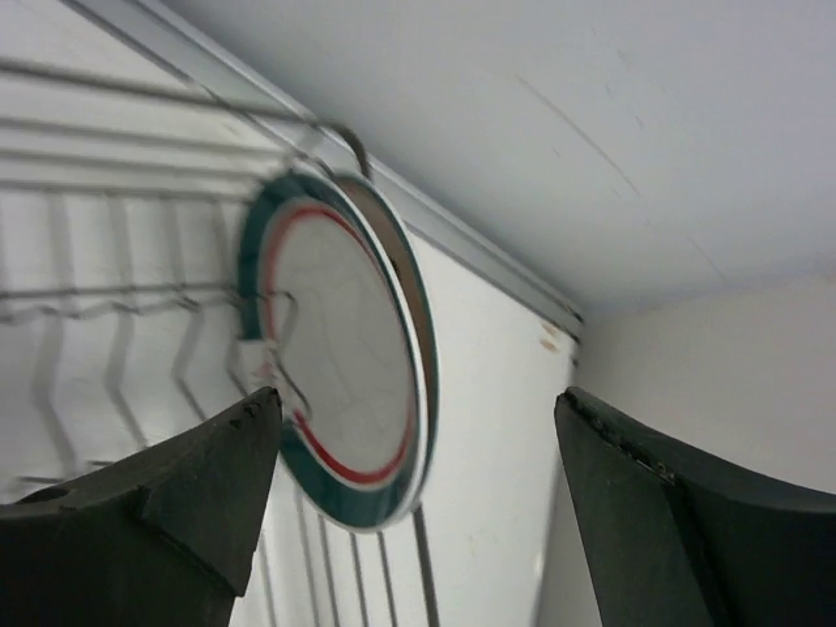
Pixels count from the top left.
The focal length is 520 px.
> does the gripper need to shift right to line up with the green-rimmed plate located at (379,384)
no
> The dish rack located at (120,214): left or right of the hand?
left
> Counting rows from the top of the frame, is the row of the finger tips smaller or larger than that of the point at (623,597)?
smaller
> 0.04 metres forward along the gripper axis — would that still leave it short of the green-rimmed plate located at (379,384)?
yes
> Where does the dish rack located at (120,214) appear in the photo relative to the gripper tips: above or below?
above
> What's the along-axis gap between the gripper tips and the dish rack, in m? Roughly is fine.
~0.18 metres
